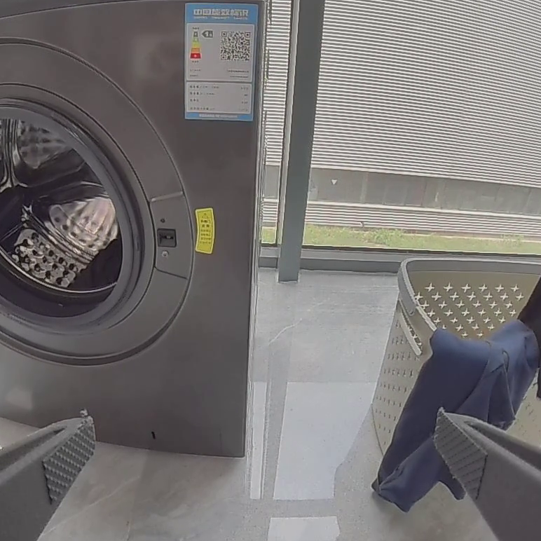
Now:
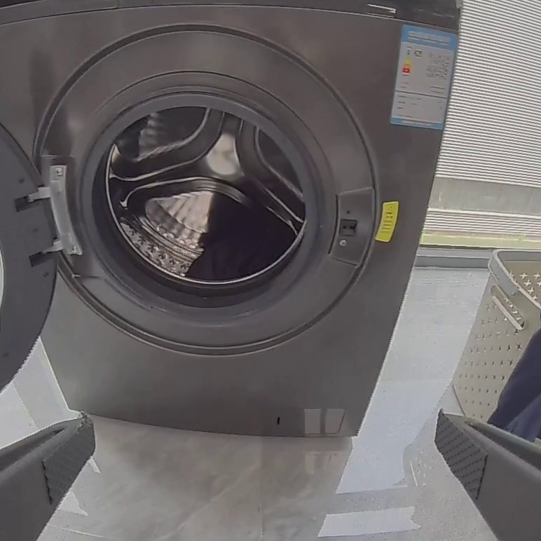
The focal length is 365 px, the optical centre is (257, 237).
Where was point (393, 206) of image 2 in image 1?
[207, 213]
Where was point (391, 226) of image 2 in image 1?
[210, 235]
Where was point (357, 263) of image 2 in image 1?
[185, 275]
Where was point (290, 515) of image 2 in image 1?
[157, 533]
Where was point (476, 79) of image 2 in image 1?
[425, 71]
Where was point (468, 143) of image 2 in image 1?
[418, 140]
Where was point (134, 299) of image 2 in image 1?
out of view
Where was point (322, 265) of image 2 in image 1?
[150, 278]
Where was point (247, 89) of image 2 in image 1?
[45, 97]
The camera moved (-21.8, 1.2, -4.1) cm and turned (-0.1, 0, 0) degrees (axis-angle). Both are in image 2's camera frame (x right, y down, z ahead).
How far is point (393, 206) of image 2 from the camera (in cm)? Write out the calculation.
Match in image 1: (207, 213)
Lens distortion: too large to triangulate
Depth by eye: about 42.9 cm
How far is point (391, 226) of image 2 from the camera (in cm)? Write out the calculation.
Match in image 1: (210, 235)
Lens distortion: small
With the camera's turn undone = (210, 235) rotated by (0.1, 0, 0) degrees = (210, 234)
Disparity in x = 210 - 391 = -181 px
Pixels from centre = 210 - 257 = -47 px
Depth = (focal length * move right - pixels from centre * move ahead) / disparity = (365 * (-21.8) - (-47) * (-4.1)) / (-181) = (-7957 - 192.7) / (-181) = -8149.7 / (-181) = 45.0 cm
